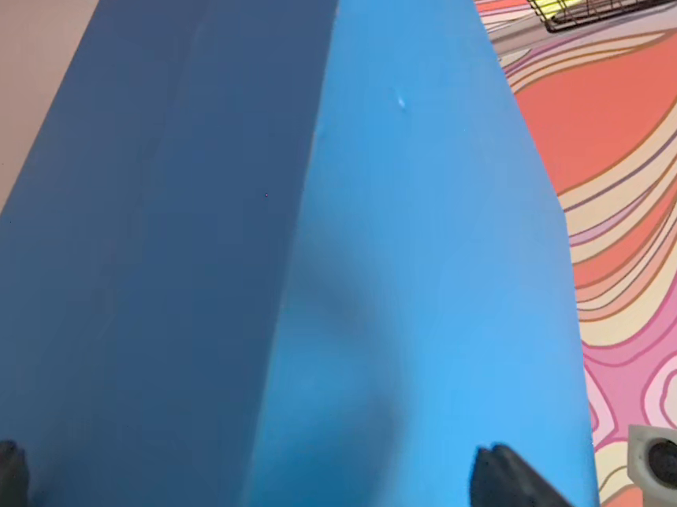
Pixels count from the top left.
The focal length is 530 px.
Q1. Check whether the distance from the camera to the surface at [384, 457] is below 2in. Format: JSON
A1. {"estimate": false}

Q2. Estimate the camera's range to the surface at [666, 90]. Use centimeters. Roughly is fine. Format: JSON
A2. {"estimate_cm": 72}

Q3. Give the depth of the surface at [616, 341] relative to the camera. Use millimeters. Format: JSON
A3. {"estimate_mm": 756}

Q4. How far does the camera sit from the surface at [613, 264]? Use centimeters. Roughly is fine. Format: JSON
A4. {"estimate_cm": 75}

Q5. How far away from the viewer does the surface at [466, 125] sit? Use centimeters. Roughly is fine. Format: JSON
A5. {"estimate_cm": 17}

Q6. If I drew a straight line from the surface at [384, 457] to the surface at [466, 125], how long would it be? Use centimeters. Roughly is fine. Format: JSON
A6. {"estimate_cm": 10}

